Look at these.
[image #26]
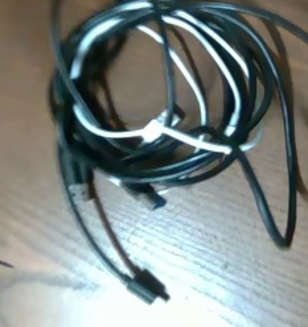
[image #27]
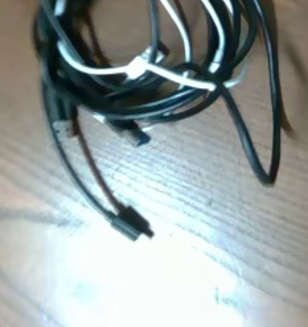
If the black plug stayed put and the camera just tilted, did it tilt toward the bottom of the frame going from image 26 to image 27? yes
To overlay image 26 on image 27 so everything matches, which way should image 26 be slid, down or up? up
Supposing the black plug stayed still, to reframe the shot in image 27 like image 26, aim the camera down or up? up
